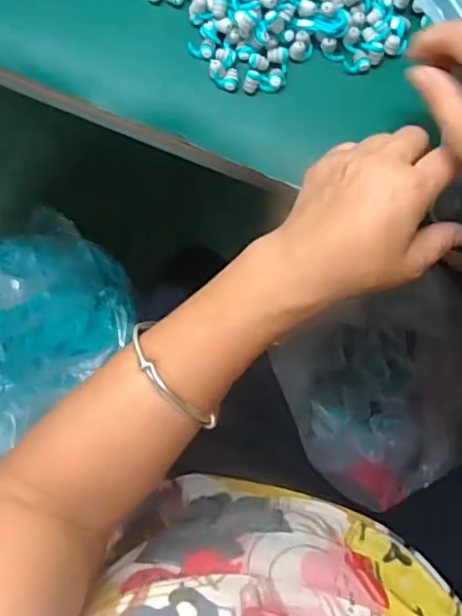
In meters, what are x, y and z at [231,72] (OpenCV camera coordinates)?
(0.001, -0.166, 0.372)

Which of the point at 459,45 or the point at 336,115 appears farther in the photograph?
the point at 336,115

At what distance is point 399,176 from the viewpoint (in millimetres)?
301

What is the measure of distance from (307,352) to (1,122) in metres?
0.806

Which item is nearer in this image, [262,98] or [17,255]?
[262,98]

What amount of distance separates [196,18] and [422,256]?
0.231 meters

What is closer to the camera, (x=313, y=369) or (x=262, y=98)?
(x=262, y=98)

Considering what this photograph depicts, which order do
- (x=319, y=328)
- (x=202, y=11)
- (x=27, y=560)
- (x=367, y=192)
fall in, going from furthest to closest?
(x=319, y=328), (x=202, y=11), (x=367, y=192), (x=27, y=560)

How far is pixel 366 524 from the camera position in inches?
16.42

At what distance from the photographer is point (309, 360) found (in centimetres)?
83.1

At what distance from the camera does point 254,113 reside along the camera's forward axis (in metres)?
0.386

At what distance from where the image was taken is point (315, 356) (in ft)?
2.733

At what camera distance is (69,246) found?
0.890m

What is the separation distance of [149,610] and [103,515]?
0.152 ft

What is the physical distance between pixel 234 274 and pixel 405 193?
4.08 inches

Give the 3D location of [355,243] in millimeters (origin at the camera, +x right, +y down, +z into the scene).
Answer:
(66, -35, 298)

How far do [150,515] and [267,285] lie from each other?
0.222 metres

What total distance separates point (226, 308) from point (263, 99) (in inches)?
6.59

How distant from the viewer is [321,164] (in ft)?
1.087

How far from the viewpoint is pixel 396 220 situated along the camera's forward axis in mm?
299

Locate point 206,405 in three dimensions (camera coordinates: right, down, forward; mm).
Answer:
(-13, 48, 318)

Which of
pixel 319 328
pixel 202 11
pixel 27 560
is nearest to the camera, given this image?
pixel 27 560

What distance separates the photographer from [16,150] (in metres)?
1.133
